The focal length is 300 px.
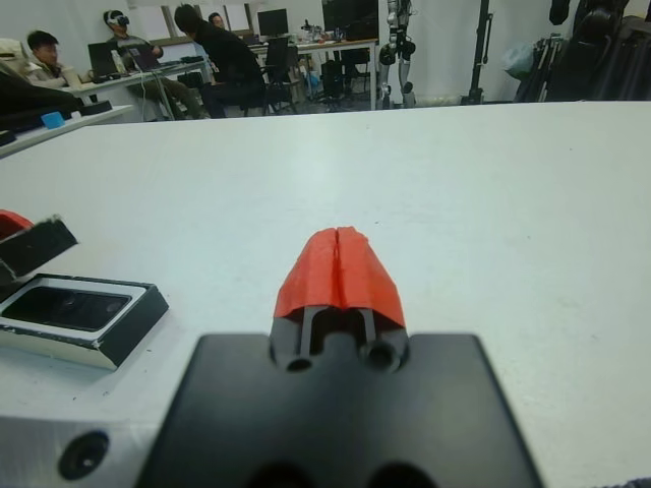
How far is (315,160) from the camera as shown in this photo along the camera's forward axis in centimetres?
43.4

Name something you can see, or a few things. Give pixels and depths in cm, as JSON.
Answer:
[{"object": "box", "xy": [133, 325], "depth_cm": 17.9}]

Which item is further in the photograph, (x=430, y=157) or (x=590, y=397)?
(x=430, y=157)

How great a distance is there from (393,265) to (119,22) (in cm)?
428.1

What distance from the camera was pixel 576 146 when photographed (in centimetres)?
39.1

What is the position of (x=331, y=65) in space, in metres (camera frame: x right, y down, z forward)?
(-0.047, -2.211, 3.383)

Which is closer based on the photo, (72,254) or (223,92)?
(72,254)

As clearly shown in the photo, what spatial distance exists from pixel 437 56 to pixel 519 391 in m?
3.644

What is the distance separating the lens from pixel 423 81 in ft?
10.246

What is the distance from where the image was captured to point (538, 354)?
0.152 metres

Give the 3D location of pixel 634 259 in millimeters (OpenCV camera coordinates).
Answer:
(204, -3, 203)

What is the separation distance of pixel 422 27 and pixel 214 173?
11.214ft

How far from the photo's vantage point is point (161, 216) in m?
0.326

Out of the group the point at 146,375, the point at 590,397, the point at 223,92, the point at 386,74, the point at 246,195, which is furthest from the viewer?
the point at 386,74

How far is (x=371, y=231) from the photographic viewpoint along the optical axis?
261mm

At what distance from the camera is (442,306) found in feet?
0.604

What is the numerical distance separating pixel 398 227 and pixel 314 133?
0.372m

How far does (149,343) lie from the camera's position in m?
0.182
